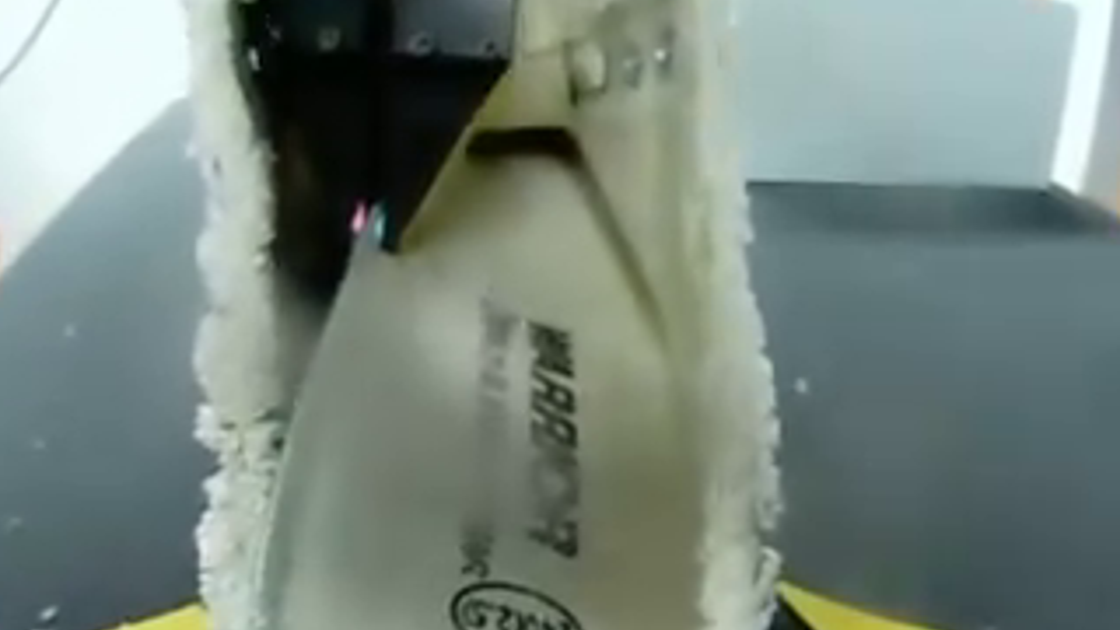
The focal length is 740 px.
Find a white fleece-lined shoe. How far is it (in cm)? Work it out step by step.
Location: (495, 568)
Edges: (205, 394), (772, 384)
Apparent span = sqrt((772 - 205)^2 + (394 - 384)^2) = 567 px
Physical span: about 7.9 cm
Depth = focal length * physical span / apparent span = 740 * 7.9 / 567 = 10.3 cm
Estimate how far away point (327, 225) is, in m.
0.126
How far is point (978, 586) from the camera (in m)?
0.137
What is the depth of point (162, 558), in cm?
14.1
